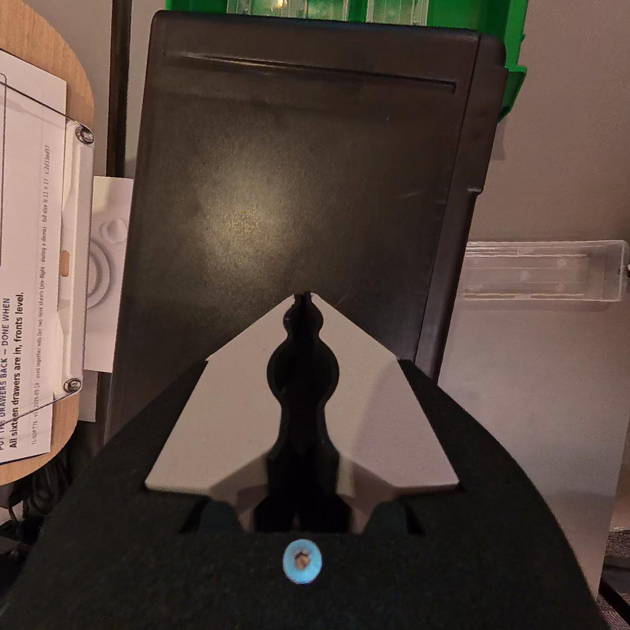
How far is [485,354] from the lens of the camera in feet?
1.17

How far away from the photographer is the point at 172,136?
159 mm

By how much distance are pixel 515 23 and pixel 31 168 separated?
0.41m

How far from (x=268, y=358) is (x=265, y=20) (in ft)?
0.51

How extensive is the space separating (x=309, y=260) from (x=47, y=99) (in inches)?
9.50

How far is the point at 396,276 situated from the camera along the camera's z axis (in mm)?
151

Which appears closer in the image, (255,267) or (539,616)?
(539,616)

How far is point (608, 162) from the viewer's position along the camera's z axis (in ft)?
1.13

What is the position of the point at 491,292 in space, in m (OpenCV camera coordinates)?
(0.188, -0.022, 0.354)

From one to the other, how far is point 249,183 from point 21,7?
0.773 ft

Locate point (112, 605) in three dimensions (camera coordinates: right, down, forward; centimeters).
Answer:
(-2.8, 4.0, 4.2)

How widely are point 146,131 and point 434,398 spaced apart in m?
0.17

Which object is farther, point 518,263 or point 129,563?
point 518,263

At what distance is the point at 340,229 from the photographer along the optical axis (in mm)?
153

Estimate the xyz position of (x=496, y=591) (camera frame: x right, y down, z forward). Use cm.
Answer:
(2.6, 4.0, 4.5)

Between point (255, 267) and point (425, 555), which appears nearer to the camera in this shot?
point (425, 555)

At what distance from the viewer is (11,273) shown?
0.749 feet

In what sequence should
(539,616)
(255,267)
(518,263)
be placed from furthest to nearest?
(518,263)
(255,267)
(539,616)

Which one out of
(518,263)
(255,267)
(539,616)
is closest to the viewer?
(539,616)

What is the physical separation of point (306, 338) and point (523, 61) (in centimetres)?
39.4

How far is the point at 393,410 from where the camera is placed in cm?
8.0

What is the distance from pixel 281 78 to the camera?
154 millimetres

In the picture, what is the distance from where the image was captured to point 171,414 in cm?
7.7
